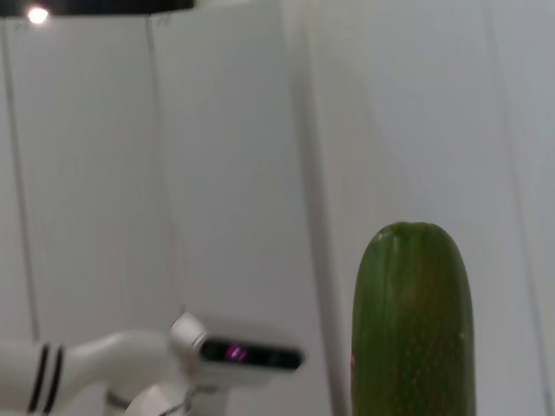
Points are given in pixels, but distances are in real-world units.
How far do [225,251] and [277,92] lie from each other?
0.313 metres

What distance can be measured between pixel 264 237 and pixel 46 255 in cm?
39.4

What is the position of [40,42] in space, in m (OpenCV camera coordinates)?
(-0.441, -0.304, 0.963)

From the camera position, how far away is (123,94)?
967 mm

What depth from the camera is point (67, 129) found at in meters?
0.962

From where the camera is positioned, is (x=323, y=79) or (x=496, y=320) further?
(x=323, y=79)

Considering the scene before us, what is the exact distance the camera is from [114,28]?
38.12 inches

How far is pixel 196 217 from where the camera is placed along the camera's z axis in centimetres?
97.2

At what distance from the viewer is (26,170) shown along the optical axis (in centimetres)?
95.9

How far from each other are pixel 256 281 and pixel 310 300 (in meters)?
0.108

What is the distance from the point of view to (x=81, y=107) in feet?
3.161

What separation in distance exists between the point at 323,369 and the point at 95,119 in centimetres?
62.6

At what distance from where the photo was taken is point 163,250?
0.969 m

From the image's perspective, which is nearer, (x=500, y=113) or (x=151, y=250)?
(x=500, y=113)

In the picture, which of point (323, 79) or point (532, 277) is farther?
point (323, 79)

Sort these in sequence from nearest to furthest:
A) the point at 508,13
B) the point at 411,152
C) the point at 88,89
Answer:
the point at 508,13 < the point at 411,152 < the point at 88,89

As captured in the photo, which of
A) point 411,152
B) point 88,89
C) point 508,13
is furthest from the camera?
point 88,89

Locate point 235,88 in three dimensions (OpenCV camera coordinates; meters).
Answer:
(-0.089, -0.223, 0.974)

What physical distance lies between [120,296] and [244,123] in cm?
39.1

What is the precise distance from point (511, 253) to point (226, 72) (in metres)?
0.623

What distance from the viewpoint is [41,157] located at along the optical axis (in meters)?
0.960

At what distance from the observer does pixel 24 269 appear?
95.6cm

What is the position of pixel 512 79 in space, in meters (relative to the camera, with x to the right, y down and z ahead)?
(0.217, -0.123, 0.501)
